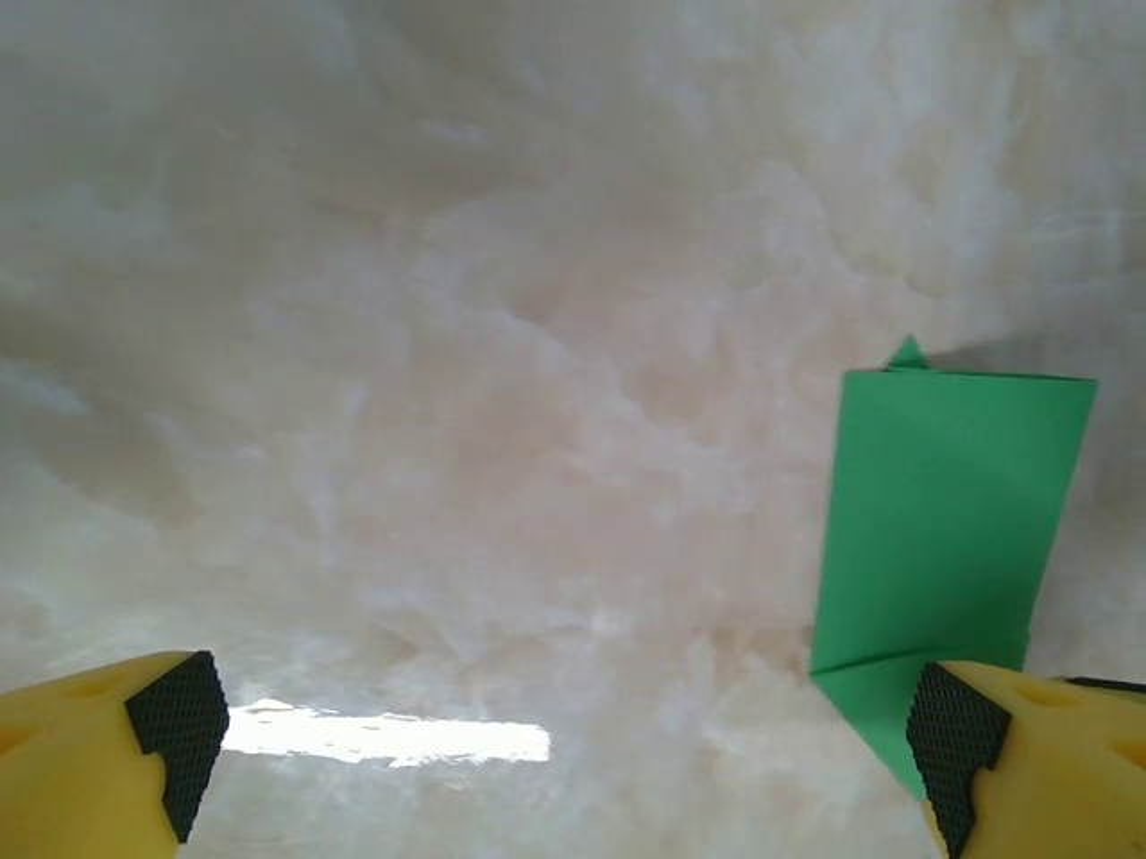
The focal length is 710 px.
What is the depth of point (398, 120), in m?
0.134
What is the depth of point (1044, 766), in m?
0.070
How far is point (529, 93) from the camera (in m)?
0.145
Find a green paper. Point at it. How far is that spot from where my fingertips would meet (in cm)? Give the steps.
Where the fingertips would meet: pixel (567, 692), depth ~ 9.4 cm
Green paper: pixel (953, 460), depth ~ 23.7 cm
Forward = object depth - fingertip depth = 23.7 - 9.4 = 14.3 cm
Right of the fingertips ~ 13.2 cm
Down from the fingertips ~ -2.6 cm
Distance = sqrt(forward**2 + right**2 + down**2) = sqrt(14.3**2 + 13.2**2 + (-2.6)**2) = 19.6 cm
